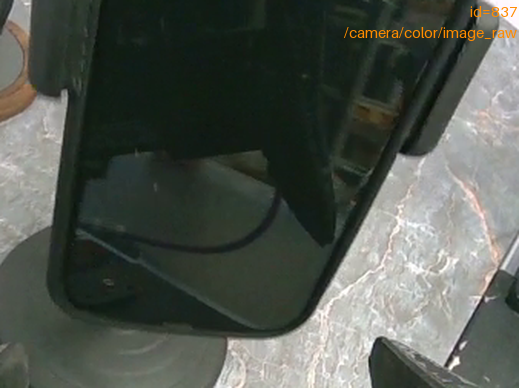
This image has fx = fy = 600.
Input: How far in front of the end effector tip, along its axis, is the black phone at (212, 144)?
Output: Approximately 2.9 cm
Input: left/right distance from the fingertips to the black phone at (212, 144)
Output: Right by 0.3 cm
